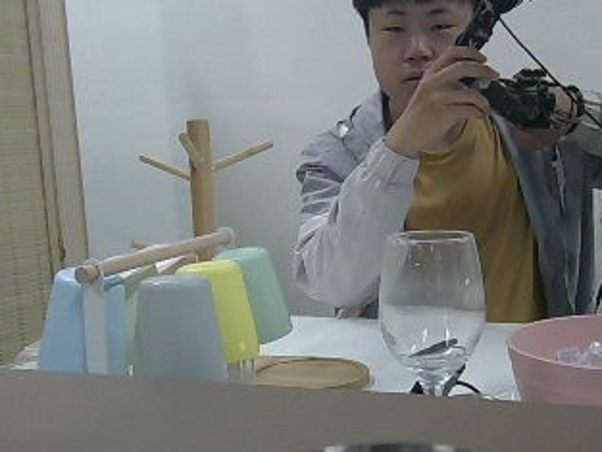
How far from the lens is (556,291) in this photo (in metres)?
1.301

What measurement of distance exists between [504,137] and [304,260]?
341 mm

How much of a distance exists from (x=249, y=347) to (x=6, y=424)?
0.269 meters

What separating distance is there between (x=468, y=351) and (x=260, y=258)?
263 mm

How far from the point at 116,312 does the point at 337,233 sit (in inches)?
21.62

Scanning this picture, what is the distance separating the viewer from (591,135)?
1257 mm

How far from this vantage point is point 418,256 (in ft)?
2.021

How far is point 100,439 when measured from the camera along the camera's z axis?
50.8cm

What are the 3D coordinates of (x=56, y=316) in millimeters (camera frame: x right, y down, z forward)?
(-200, 75, 745)

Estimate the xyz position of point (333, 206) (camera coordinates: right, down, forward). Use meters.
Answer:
(0.046, -0.026, 1.256)

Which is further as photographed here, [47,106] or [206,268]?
[47,106]

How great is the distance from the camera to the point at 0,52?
185.3cm

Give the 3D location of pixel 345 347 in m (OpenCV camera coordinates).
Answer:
(0.056, 0.154, 1.130)

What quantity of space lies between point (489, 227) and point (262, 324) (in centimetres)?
56.9

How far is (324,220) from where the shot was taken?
4.384 feet

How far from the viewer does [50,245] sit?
1967mm

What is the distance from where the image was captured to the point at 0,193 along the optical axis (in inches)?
72.63

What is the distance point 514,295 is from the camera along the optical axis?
1291mm

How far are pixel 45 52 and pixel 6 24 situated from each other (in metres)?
0.122
